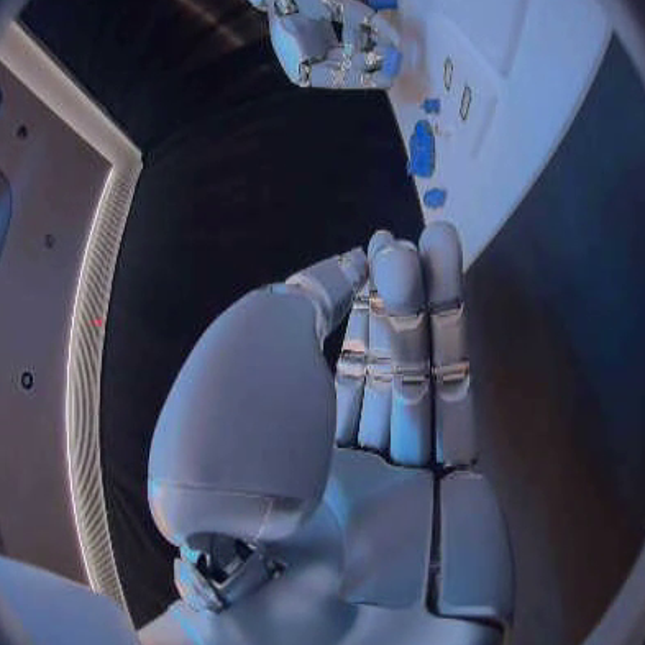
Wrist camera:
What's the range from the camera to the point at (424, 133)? The point at (424, 133) has a depth from the camera of 22.1cm.
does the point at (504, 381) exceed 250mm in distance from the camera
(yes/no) No.
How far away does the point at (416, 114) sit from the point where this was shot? The point at (416, 114) has a depth from the camera of 23.7cm.
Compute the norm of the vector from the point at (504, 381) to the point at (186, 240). The real-world distance between the point at (504, 381) and the point at (186, 240) is approximately 127.1cm.
